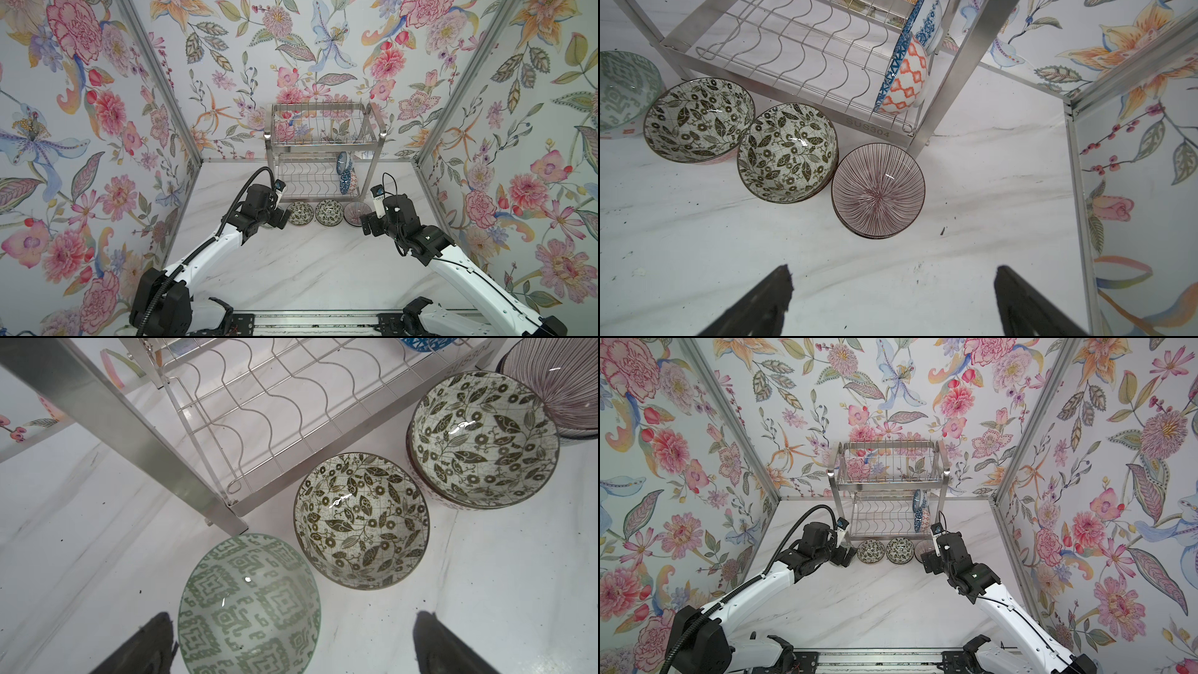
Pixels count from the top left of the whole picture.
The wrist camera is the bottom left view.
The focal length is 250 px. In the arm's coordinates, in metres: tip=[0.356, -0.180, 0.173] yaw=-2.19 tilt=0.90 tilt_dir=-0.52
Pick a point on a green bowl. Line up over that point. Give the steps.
Green bowl: at (250, 619)
Going straight down, the gripper lands at: (309, 616)
Gap right in the image ≈ -0.059 m
Gap up in the image ≈ -0.004 m
Image right, in the arm's axes = (cos(yaw), sin(yaw)) = (cos(-2.19), sin(-2.19)) = (-0.580, -0.814)
Image up, in the arm's axes = (-sin(yaw), cos(yaw)) = (0.814, -0.580)
Move = gap right * image right + gap up * image up = -0.059 * (-0.580, -0.814) + (-0.004) * (0.814, -0.580) = (0.031, 0.050) m
Goal = tip + move = (0.356, -0.180) + (0.031, 0.050) = (0.387, -0.130) m
Length of the move = sqrt(0.031^2 + 0.050^2) = 0.059 m
Lined up before moving (within 0.02 m)? 0.059 >= 0.02, so no
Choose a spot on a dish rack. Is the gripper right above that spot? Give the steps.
Dish rack: at (190, 486)
Going straight down, the gripper lands at: (309, 616)
Gap right in the image ≈ -0.076 m
Gap up in the image ≈ 0.079 m
Image right, in the arm's axes = (cos(yaw), sin(yaw)) = (cos(-2.19), sin(-2.19)) = (-0.580, -0.814)
Image up, in the arm's axes = (-sin(yaw), cos(yaw)) = (0.814, -0.580)
Move = gap right * image right + gap up * image up = -0.076 * (-0.580, -0.814) + 0.079 * (0.814, -0.580) = (0.108, 0.016) m
Goal = tip + move = (0.356, -0.180) + (0.108, 0.016) = (0.464, -0.164) m
Length of the move = sqrt(0.108^2 + 0.016^2) = 0.109 m
Lined up (within 0.02 m)? 0.109 >= 0.02, so no
